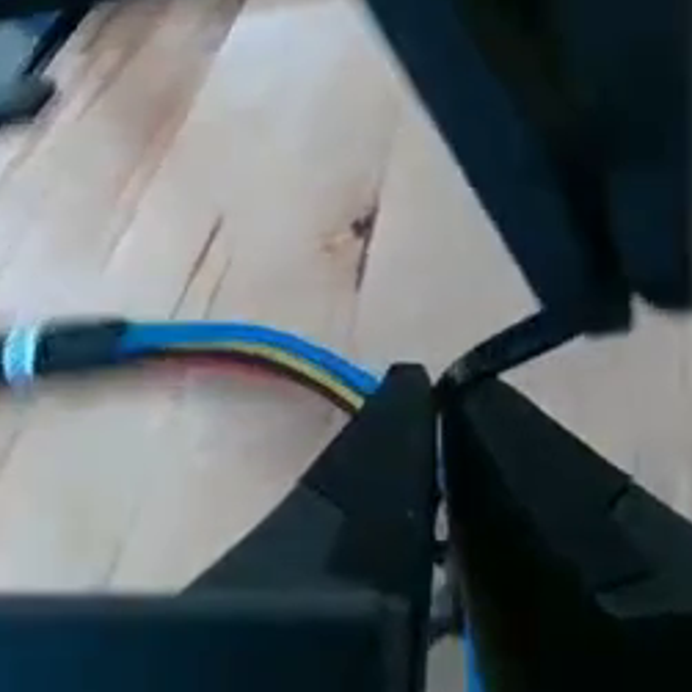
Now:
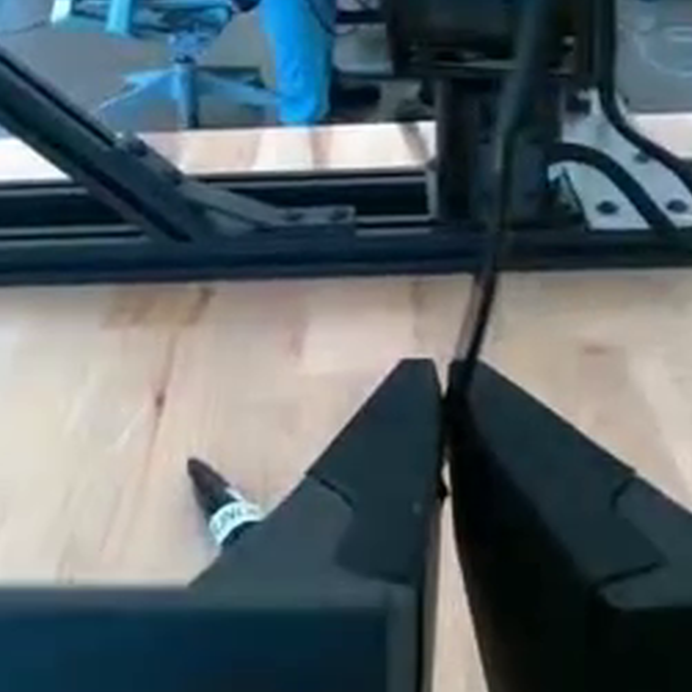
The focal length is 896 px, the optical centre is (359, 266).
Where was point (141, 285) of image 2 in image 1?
out of view
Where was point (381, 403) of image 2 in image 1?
on the gripper
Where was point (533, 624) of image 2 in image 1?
on the gripper
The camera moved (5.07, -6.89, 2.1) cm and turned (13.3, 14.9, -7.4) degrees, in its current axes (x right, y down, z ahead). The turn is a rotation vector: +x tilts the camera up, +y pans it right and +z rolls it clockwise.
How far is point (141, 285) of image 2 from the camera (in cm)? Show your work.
Match in image 1: out of view, so can't triangulate
Depth by eye: about 41.9 cm
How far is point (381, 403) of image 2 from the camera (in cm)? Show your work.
Match in image 1: it moves with the camera, so can't triangulate
Depth by eye: about 9.2 cm
